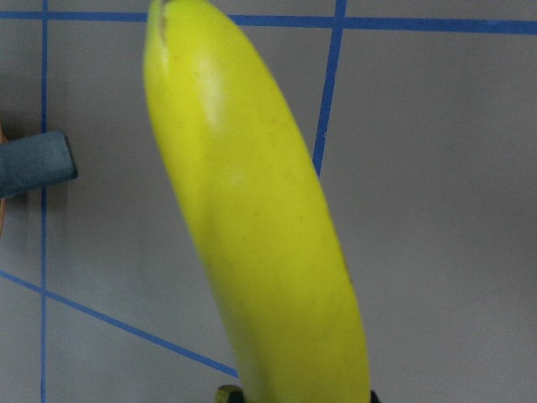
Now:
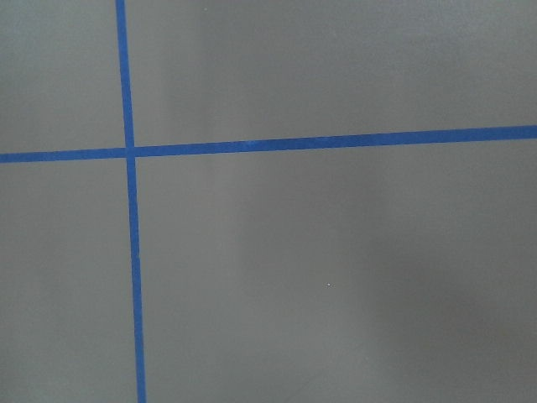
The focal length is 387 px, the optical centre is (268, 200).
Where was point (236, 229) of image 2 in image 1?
[446, 119]
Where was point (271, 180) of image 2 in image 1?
[506, 68]
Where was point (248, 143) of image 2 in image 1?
[487, 23]
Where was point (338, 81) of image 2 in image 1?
out of view
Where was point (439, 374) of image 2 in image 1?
out of view
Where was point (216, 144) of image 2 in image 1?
[446, 21]
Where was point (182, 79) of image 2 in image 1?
out of view
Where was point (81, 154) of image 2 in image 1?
[282, 20]
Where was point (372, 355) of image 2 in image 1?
out of view
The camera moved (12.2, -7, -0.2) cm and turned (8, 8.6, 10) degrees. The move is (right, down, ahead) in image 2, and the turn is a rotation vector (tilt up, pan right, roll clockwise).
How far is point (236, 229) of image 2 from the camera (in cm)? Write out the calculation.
Same point in image 1: (446, 119)
Lens distortion: small
Corrected for the turn = (446, 119) rotated by (-8, -8.6, -10) degrees = (366, 154)
Parallax in x = 366 - 236 = 130 px
Pixels from centre = 366 - 268 = 98 px
Depth = (focal length × move right - pixels from centre × move ahead) / parallax = (387 × 12.2 - 98 × (-0.2)) / 130 = (4721.4 - (-19.6)) / 130 = 4741 / 130 = 36.5 cm
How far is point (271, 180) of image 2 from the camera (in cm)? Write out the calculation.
Same point in image 1: (506, 68)
Lens distortion: small
Corrected for the turn = (506, 68) rotated by (-8, -8.6, -10) degrees = (406, 103)
Parallax in x = 406 - 271 = 135 px
Pixels from centre = 406 - 268 = 138 px
Depth = (focal length × move right - pixels from centre × move ahead) / parallax = (387 × 12.2 - 138 × (-0.2)) / 135 = (4721.4 - (-27.6)) / 135 = 4749 / 135 = 35.2 cm
